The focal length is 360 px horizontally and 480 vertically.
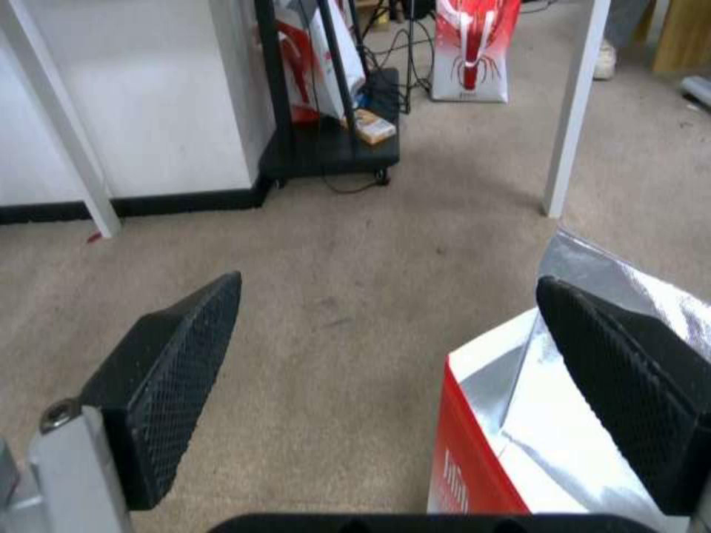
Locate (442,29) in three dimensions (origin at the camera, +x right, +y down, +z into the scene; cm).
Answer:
(30.9, -65.5, 130.1)

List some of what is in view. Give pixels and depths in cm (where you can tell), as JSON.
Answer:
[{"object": "black cart", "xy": [332, 144], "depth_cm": 108.2}, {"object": "bag", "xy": [518, 445]}]

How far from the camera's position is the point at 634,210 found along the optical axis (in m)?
0.849

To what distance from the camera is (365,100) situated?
1236mm

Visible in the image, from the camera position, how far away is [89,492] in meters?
0.057

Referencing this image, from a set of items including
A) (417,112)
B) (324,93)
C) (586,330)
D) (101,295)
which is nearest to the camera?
(586,330)

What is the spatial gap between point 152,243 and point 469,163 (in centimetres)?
92.9

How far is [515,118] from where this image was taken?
4.134 feet

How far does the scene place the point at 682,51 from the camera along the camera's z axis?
4.587 feet

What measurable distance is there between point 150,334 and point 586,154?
48.91 inches

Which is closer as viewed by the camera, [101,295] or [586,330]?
[586,330]

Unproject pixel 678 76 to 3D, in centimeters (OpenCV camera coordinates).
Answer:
(123.5, -55.4, 137.0)

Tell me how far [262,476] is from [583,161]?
3.446 feet

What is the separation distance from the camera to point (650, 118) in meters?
1.162

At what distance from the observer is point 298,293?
784 millimetres

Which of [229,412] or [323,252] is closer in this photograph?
[229,412]

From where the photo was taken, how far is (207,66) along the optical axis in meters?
0.863

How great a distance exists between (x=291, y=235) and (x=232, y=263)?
155mm
